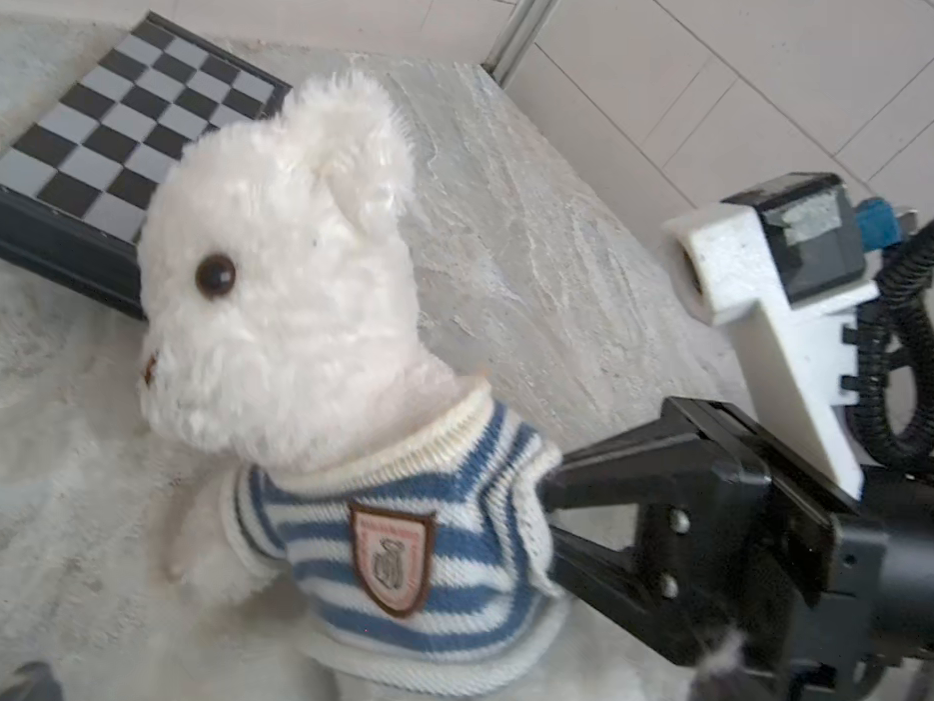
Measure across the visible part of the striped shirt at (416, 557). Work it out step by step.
True span ≈ 8.5 cm
Edge pixels: (378, 454), (468, 695)
Span in the image = sqrt((468 - 378)^2 + (695 - 454)^2) = 257 px
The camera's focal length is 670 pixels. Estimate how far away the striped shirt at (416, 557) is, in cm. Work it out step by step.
Depth = focal length * true span / span in the image = 670 * 8.5 / 257 = 22.2 cm
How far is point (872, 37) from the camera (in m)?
0.625
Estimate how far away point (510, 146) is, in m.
0.758
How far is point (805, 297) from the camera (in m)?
0.200
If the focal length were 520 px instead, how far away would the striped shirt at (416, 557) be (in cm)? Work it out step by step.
Depth = focal length * true span / span in the image = 520 * 8.5 / 257 = 17.2 cm
